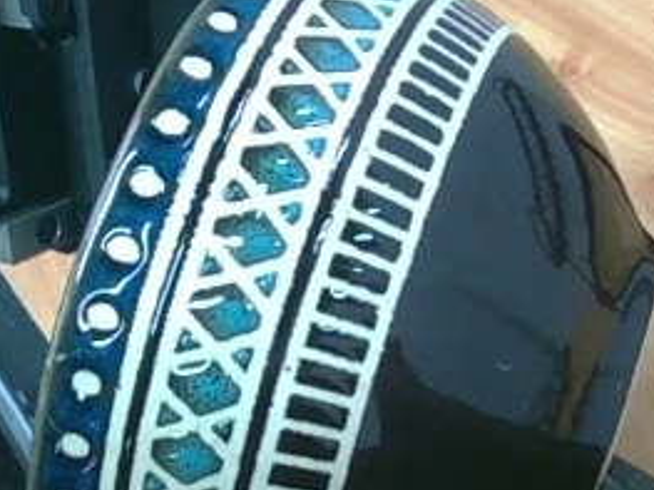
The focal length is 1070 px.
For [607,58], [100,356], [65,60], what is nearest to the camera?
[100,356]

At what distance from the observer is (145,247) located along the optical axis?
4.28 inches

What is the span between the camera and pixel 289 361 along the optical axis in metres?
0.11

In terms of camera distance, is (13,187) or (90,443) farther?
(13,187)

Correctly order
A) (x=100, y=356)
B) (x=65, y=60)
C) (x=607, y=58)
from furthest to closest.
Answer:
(x=607, y=58), (x=65, y=60), (x=100, y=356)

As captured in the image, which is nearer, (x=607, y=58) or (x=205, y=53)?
(x=205, y=53)

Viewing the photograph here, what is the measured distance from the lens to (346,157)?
0.11m

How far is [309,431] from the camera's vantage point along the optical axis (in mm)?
108

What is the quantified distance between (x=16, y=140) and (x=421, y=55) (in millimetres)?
115

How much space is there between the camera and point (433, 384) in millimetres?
113

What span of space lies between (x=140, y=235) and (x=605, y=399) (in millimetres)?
62

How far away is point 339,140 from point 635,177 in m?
0.41

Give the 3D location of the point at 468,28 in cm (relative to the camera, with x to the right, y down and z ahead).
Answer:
(1.6, -2.5, 12.7)

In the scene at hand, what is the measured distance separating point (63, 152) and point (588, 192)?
0.410 ft

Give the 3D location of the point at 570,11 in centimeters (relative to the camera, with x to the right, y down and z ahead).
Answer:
(12.2, -11.7, 55.5)

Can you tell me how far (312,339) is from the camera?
0.11m

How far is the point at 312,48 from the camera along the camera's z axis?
11.6 centimetres

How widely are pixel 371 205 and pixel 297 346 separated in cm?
1.6

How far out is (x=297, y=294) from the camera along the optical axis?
0.11 m

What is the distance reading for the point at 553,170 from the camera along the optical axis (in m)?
0.13

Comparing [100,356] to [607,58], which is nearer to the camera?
[100,356]

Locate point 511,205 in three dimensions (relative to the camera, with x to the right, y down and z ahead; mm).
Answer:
(20, -4, 121)
